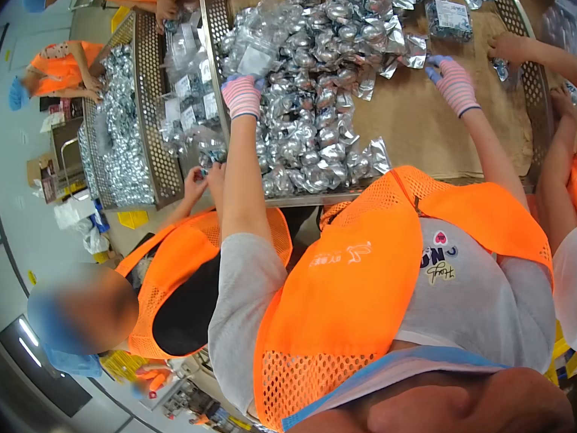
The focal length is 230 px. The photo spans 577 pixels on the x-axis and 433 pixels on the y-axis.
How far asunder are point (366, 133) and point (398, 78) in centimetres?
17.0

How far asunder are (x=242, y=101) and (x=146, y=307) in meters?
0.494

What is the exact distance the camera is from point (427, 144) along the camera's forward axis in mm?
469

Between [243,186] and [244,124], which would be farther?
[244,124]

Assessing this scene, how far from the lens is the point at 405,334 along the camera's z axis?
0.534 feet

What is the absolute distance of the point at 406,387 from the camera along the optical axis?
64mm

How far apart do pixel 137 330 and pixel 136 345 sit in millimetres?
47

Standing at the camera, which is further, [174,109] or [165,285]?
[174,109]

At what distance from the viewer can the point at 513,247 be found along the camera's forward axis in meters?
0.194

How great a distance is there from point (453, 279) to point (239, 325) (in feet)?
0.762

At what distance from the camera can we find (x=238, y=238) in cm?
32.0

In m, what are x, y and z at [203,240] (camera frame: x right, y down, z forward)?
(-0.216, 0.061, 0.562)

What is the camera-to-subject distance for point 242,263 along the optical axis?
288 mm

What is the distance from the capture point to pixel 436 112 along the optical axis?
43.2cm

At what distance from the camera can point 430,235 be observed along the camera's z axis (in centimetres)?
24.2

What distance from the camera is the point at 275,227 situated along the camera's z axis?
0.798 meters

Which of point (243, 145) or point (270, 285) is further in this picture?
point (243, 145)

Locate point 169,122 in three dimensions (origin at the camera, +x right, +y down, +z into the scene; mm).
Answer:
(-423, -329, 687)

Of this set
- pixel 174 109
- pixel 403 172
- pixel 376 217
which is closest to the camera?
pixel 376 217

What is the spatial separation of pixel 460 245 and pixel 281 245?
0.620m

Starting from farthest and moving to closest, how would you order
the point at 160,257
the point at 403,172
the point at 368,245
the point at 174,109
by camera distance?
the point at 174,109, the point at 160,257, the point at 403,172, the point at 368,245

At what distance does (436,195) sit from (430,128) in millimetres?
265

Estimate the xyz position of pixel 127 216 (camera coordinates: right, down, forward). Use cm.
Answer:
(-190.4, 1.0, 225.5)
